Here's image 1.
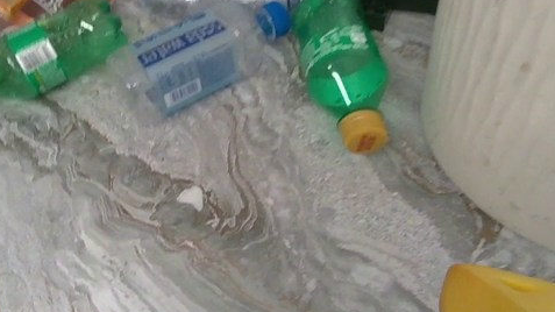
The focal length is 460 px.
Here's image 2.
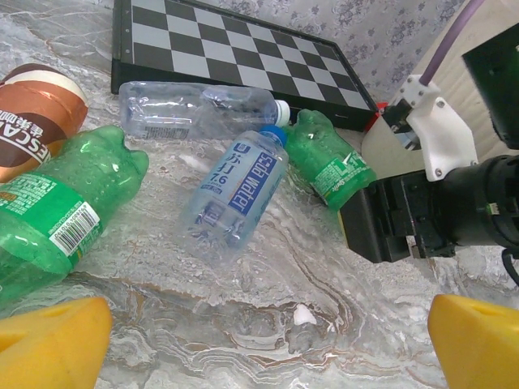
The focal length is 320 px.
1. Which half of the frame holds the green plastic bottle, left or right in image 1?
left
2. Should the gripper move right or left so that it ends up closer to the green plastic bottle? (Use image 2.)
left
